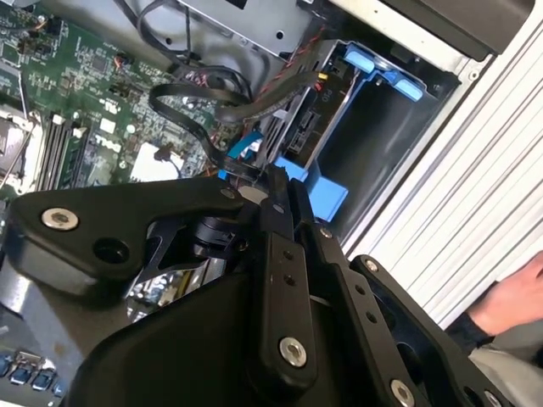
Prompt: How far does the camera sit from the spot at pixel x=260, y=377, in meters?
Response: 0.062 meters

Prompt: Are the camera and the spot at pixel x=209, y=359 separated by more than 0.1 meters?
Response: no

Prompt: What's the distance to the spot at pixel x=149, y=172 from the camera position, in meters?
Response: 0.353 meters

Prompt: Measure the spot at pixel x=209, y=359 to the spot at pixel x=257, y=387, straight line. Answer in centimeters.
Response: 1.1 centimeters

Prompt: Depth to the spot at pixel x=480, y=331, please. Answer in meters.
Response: 0.584 meters

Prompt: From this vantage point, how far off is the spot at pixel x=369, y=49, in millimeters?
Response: 180 millimeters

